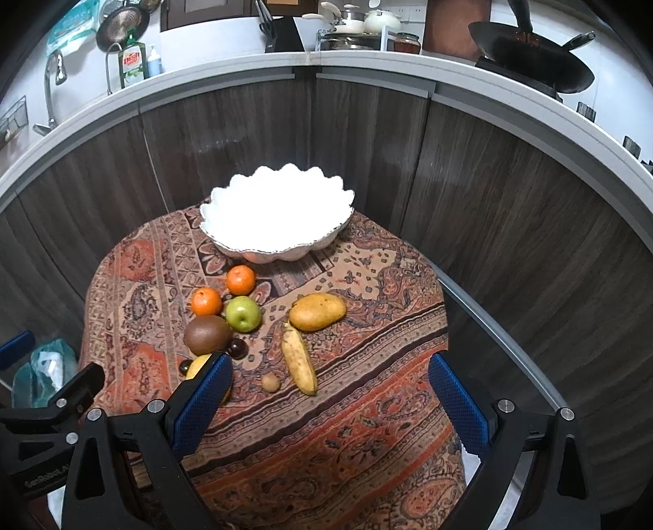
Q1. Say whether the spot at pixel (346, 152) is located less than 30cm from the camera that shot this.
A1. no

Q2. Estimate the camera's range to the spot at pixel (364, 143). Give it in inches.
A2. 19.3in

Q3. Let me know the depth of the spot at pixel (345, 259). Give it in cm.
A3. 41.8cm

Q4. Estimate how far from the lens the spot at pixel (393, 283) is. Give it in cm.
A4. 39.8cm

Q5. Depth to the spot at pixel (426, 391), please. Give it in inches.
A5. 10.9in

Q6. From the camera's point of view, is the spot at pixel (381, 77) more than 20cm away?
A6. yes

